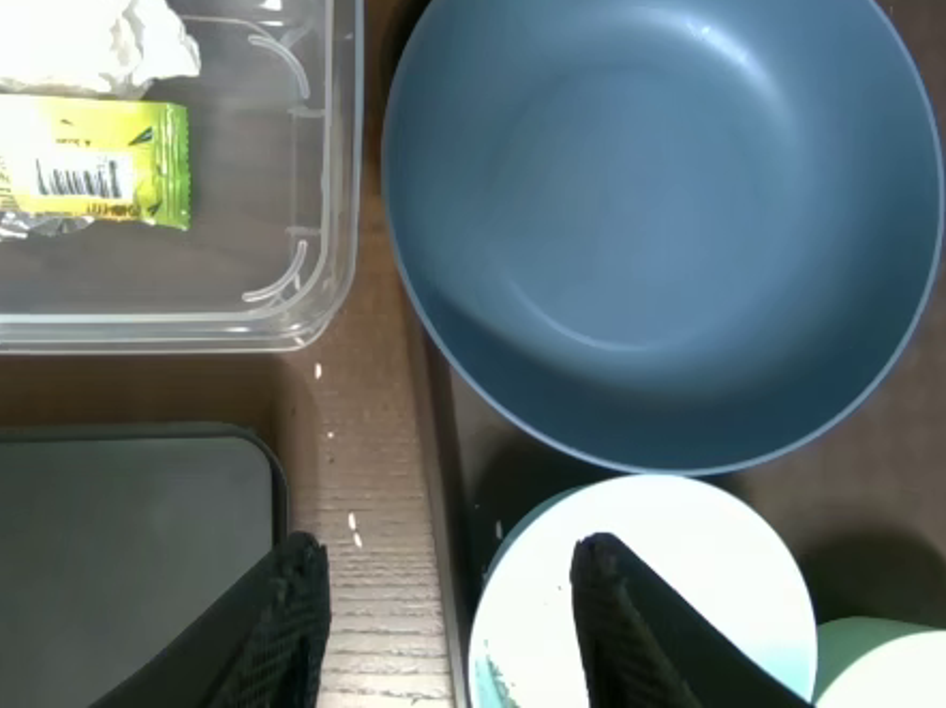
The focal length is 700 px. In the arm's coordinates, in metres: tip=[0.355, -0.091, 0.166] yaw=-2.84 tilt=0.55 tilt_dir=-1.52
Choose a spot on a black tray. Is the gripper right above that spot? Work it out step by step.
Black tray: pixel (914, 505)
Going straight down, the gripper lands at: (374, 447)
Offset right in the picture ≈ 0.231 m
Offset up in the picture ≈ -0.026 m
Picture right, in the arm's axes = (cos(yaw), sin(yaw)) = (cos(-2.84), sin(-2.84)) = (-0.955, -0.297)
Picture up, in the arm's axes = (-sin(yaw), cos(yaw)) = (0.297, -0.955)
Move = offset right × picture right + offset up × picture up = 0.231 × (-0.955, -0.297) + (-0.026) × (0.297, -0.955) = (-0.228, -0.044) m
Goal = tip + move = (0.355, -0.091) + (-0.228, -0.044) = (0.127, -0.135) m
Distance to move = √((-0.228)² + (-0.044)²) = 0.232 m
Lined up (within 0.02 m)? 0.232 ≥ 0.02, so no
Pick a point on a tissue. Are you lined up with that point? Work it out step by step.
Tissue: pixel (58, 31)
Going straight down, the gripper lands at: (374, 447)
Offset right in the picture ≈ -0.106 m
Offset up in the picture ≈ 0.137 m
Picture right, in the arm's axes = (cos(yaw), sin(yaw)) = (cos(-2.84), sin(-2.84)) = (-0.955, -0.297)
Picture up, in the arm's axes = (-sin(yaw), cos(yaw)) = (0.297, -0.955)
Move = offset right × picture right + offset up × picture up = -0.106 × (-0.955, -0.297) + 0.137 × (0.297, -0.955) = (0.142, -0.099) m
Goal = tip + move = (0.355, -0.091) + (0.142, -0.099) = (0.497, -0.190) m
Distance to move = √(0.142² + (-0.099)²) = 0.173 m
Lined up (within 0.02 m)? 0.173 ≥ 0.02, so no
